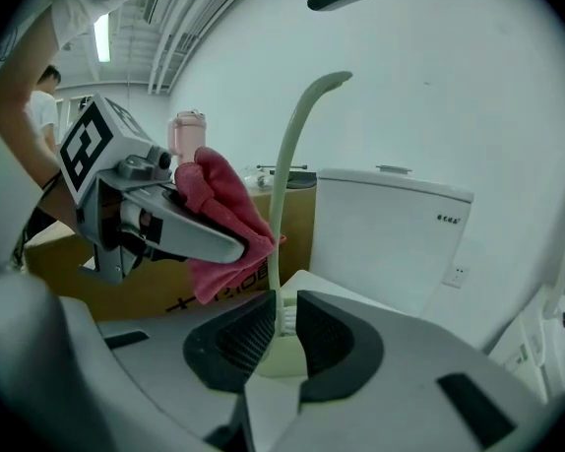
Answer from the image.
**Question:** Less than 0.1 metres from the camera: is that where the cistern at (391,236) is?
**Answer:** No.

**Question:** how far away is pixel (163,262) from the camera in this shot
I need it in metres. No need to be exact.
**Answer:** I'd estimate 0.25 metres.

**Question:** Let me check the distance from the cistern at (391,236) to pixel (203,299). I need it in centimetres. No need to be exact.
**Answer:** It comes to 36 centimetres.

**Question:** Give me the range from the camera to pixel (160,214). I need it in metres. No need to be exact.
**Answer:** The camera is 0.08 metres from pixel (160,214).

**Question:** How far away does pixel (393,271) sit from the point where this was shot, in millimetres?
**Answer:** It's about 300 millimetres away.

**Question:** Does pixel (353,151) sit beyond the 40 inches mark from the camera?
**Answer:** No.

